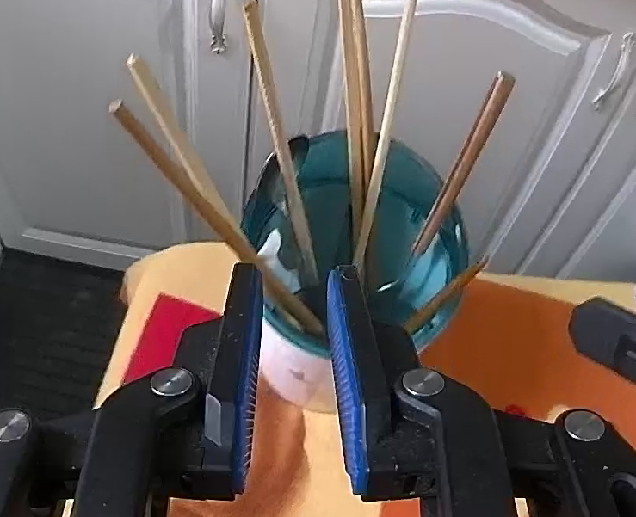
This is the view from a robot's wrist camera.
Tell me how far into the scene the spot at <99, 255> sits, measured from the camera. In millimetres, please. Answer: 852
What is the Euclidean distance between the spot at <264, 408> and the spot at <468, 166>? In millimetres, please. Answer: 200
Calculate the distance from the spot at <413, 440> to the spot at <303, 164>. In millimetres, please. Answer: 226
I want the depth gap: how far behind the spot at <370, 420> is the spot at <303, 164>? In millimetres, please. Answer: 208
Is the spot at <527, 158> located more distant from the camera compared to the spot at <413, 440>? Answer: Yes
